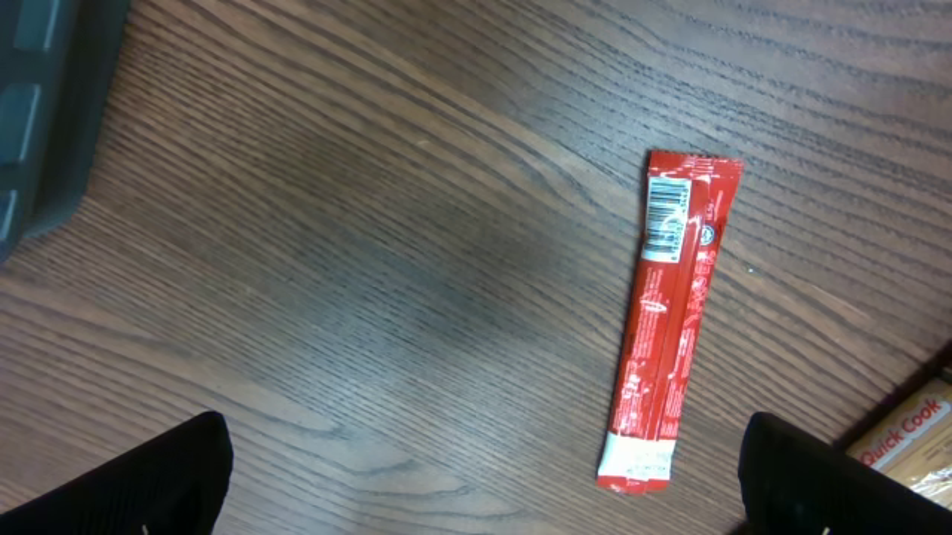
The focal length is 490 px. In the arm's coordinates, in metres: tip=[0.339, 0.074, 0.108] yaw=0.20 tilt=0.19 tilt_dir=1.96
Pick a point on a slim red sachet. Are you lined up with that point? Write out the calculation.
Slim red sachet: at (692, 180)
Where the gripper would land: (486, 274)
Gap right in the picture ≈ 0.080 m
Gap up in the picture ≈ 0.041 m
Picture right, in the arm's axes = (cos(yaw), sin(yaw)) = (cos(0.20), sin(0.20)) = (0.980, 0.199)
Picture up, in the arm's axes = (-sin(yaw), cos(yaw)) = (-0.199, 0.980)
Move = gap right * picture right + gap up * picture up = 0.080 * (0.980, 0.199) + 0.041 * (-0.199, 0.980) = (0.070, 0.056) m
Target = tip + move = (0.339, 0.074) + (0.070, 0.056) = (0.409, 0.130) m
Distance to move = sqrt(0.070^2 + 0.056^2) = 0.090 m
Lined up (within 0.02 m)? 0.090 >= 0.02, so no
